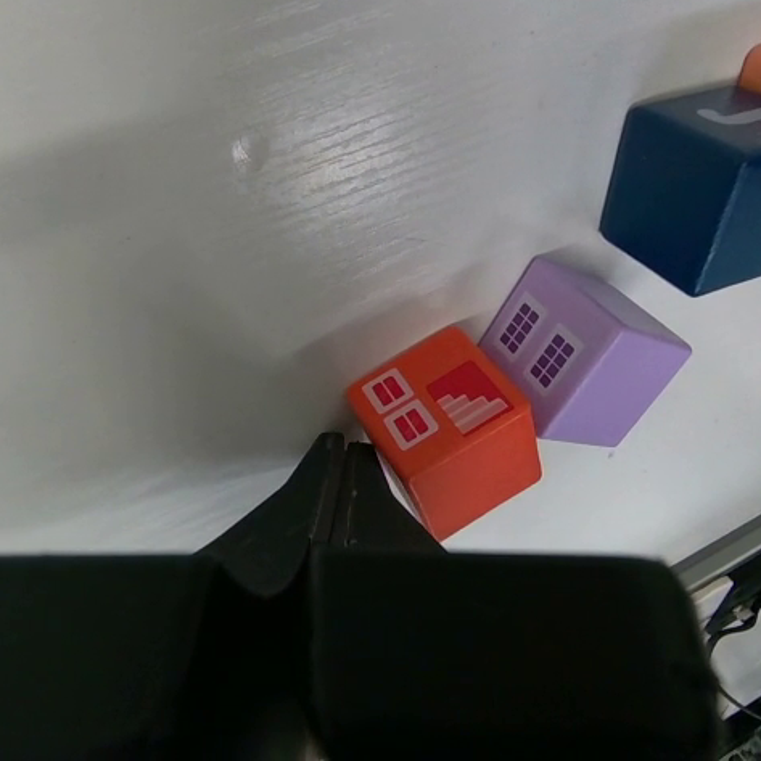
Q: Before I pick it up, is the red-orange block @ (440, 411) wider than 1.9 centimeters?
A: Yes
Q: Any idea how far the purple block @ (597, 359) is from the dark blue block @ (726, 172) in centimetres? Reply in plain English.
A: 4.1 centimeters
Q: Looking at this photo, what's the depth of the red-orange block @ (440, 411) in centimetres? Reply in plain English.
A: The depth is 12.8 centimeters.
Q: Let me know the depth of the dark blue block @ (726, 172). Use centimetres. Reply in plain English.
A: It's about 11.3 centimeters away.
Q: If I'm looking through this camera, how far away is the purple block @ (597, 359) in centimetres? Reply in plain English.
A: 12.7 centimeters.
